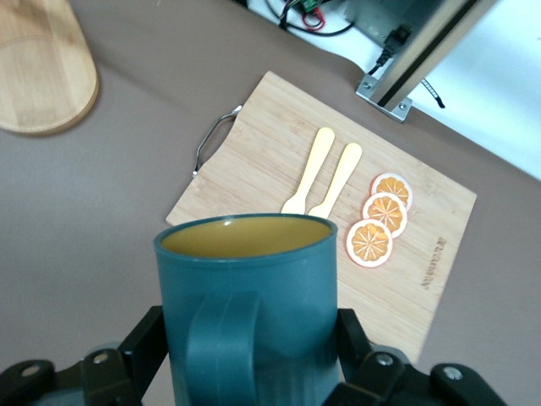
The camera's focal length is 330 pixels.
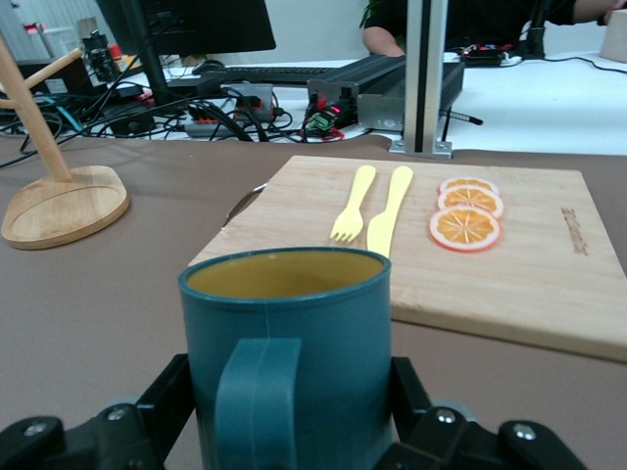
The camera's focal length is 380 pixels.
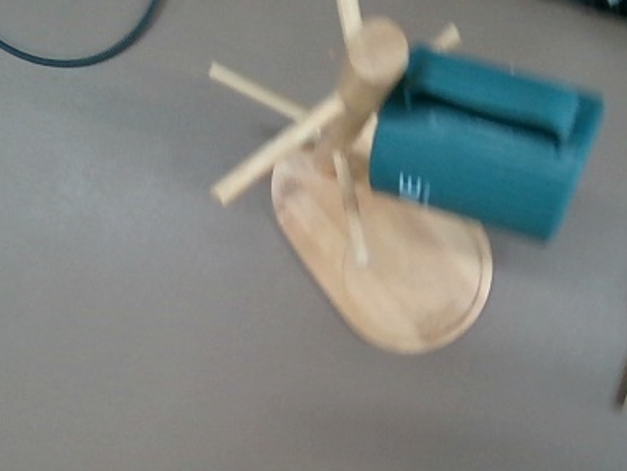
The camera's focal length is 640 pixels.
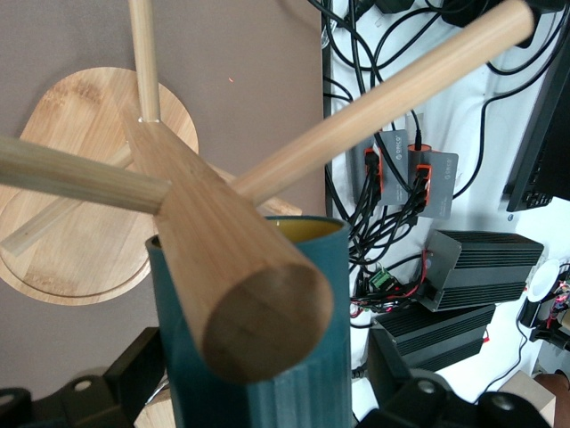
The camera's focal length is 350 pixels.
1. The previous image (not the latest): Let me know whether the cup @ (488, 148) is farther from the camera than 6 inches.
yep
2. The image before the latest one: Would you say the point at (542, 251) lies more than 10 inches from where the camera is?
yep
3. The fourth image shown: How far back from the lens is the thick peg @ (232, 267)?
It's 2.3 inches away.
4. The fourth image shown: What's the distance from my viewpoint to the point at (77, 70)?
Maybe 10.4 inches.
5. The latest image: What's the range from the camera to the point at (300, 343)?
Estimated at 2.4 inches.
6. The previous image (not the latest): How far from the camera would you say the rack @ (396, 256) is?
21.1 inches, roughly.
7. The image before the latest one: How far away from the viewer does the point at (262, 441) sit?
It's about 21.0 inches away.
